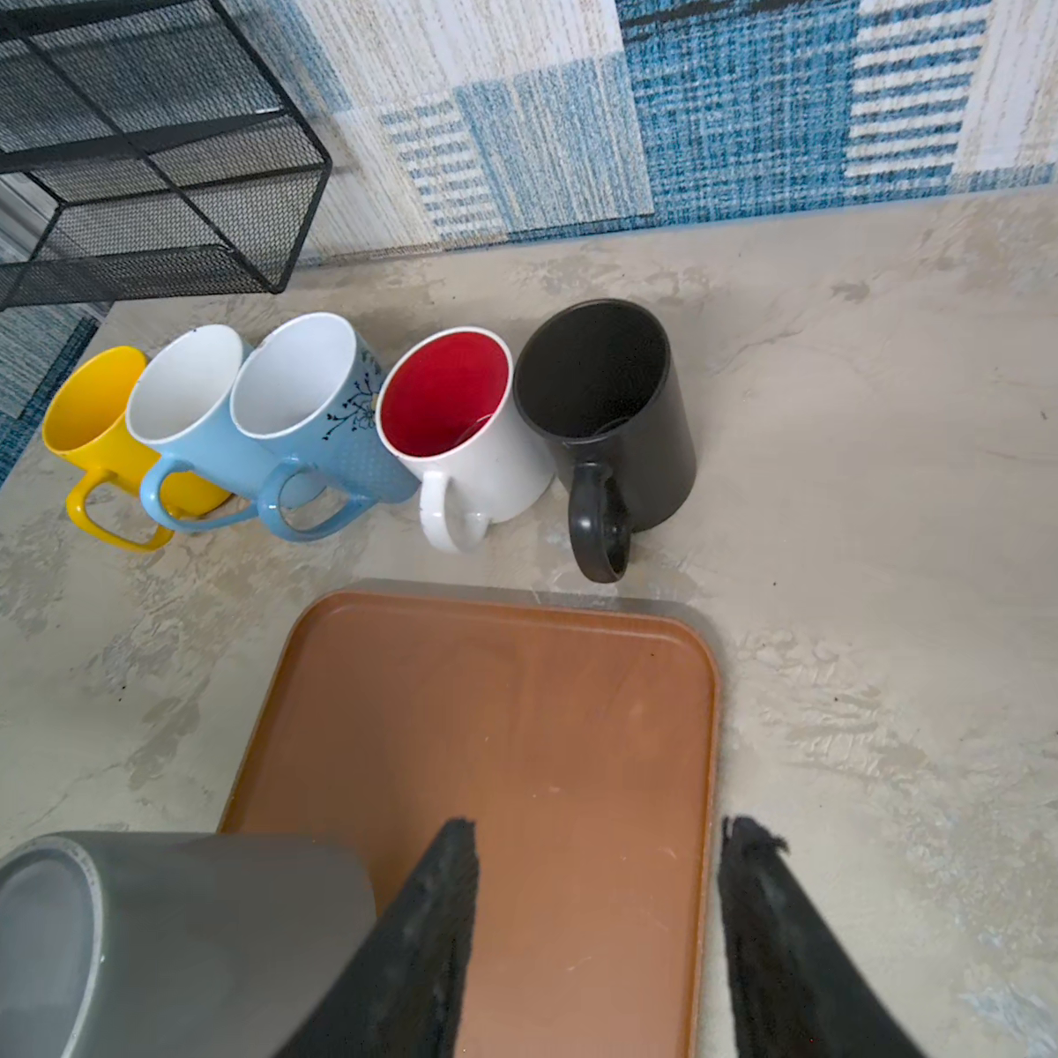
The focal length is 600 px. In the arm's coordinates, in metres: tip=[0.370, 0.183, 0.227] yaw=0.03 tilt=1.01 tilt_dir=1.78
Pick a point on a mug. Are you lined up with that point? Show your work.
Mug: at (175, 927)
Spot straight below the gripper: (721, 875)
Gap right in the image ~ -0.158 m
Gap up in the image ~ -0.013 m
Image right, in the arm's axes = (cos(yaw), sin(yaw)) = (cos(0.03), sin(0.03)) = (1.000, 0.030)
Image up, in the arm's axes = (-sin(yaw), cos(yaw)) = (-0.030, 1.000)
Move = gap right * image right + gap up * image up = -0.158 * (1.000, 0.030) + (-0.013) * (-0.030, 1.000) = (-0.158, -0.018) m
New position = tip + move = (0.370, 0.183) + (-0.158, -0.018) = (0.212, 0.165) m
Distance to move = sqrt((-0.158)**2 + (-0.018)**2) = 0.159 m
Lined up (within 0.02 m)? 0.159 >= 0.02, so no
